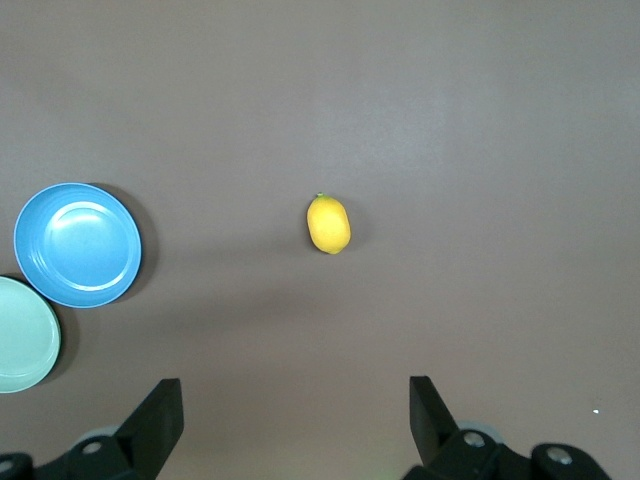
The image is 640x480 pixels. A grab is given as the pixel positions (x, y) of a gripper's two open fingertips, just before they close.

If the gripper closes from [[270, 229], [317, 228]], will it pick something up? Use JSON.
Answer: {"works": false, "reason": "finger_hits_object"}

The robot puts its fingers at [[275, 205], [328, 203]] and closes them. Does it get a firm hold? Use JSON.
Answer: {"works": false, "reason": "finger_hits_object"}

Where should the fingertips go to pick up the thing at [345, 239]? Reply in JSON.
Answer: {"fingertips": [[302, 224], [355, 223]]}

